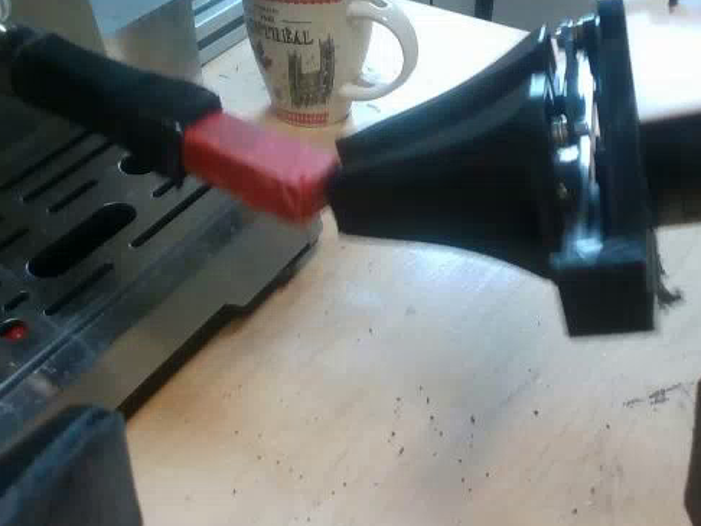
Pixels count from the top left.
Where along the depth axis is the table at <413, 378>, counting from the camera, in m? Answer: 0.394 m
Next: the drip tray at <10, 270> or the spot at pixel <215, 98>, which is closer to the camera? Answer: the spot at pixel <215, 98>
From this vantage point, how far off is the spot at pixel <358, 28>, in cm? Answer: 51.2 cm
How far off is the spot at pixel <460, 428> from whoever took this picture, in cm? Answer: 37.2 cm
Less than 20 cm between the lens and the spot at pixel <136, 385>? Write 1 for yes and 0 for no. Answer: 0
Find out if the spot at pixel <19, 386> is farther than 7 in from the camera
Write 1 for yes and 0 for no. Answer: 1
